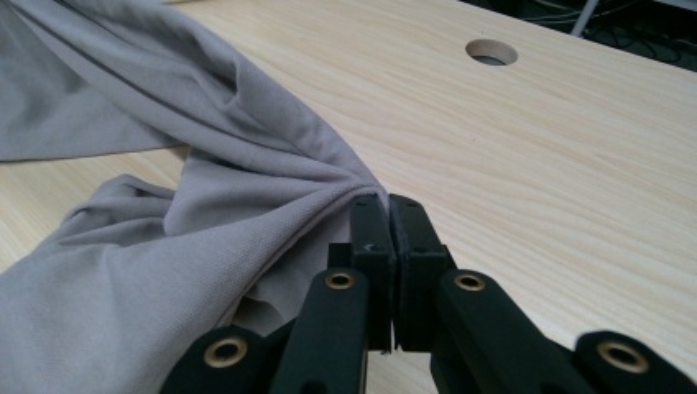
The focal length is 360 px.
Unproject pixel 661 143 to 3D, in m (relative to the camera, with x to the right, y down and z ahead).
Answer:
(0.232, -0.039, 0.263)

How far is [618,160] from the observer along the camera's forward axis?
25.2 centimetres

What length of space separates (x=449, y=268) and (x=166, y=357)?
98 millimetres

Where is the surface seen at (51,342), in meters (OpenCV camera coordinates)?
(-0.119, 0.058, 0.142)

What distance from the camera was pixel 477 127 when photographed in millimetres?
272

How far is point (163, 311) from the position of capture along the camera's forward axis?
0.129m

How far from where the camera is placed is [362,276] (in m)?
0.072

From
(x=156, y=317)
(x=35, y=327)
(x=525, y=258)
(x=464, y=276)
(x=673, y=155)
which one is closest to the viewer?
(x=464, y=276)

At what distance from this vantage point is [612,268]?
198 mm

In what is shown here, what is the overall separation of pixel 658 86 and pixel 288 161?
331 millimetres

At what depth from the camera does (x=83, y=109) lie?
0.267 m

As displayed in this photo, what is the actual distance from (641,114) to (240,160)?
0.312m

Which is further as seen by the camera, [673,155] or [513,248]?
[673,155]

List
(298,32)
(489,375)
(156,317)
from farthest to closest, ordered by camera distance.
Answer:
(298,32), (156,317), (489,375)

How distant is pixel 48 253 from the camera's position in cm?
17.9

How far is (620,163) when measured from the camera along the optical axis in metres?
0.250

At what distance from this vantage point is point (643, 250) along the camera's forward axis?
206 millimetres

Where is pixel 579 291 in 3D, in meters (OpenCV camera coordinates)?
(0.124, 0.051, 0.189)

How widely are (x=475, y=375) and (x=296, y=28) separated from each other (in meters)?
0.378

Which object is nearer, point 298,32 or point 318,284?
point 318,284

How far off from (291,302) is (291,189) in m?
0.063

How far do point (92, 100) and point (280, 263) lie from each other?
0.215 m

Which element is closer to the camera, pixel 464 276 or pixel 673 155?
pixel 464 276
